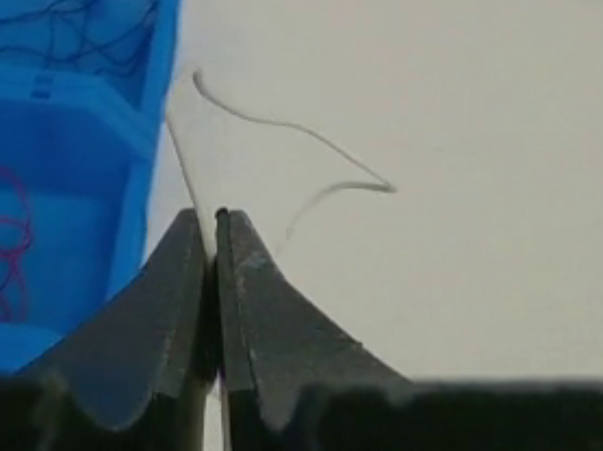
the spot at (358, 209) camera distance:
0.59 m
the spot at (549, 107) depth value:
0.65 m
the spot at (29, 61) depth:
0.61 m
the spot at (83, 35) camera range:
0.61 m
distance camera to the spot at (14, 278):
0.53 m
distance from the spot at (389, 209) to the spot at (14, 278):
0.25 m
